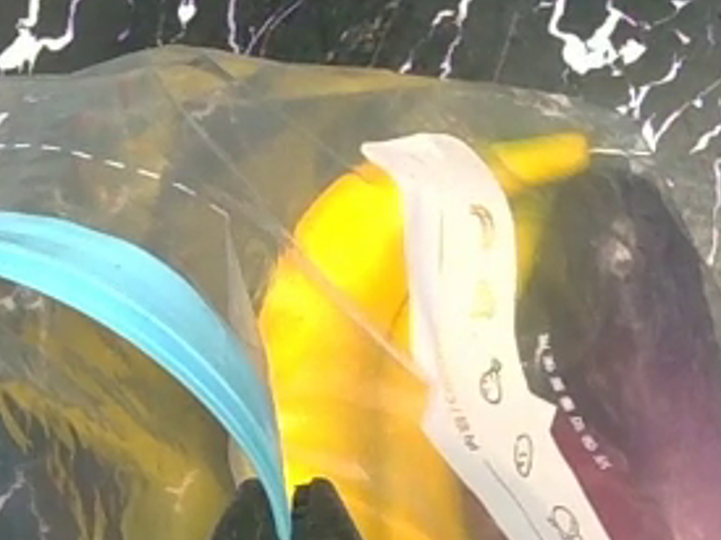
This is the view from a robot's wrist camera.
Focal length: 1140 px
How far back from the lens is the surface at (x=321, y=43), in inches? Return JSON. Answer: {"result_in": 15.1}
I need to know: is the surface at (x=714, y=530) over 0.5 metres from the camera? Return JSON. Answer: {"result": false}
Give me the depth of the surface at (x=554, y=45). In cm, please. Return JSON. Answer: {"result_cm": 36.9}
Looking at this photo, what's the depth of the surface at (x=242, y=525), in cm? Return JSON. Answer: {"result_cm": 12.2}
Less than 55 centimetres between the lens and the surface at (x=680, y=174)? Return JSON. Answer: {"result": true}
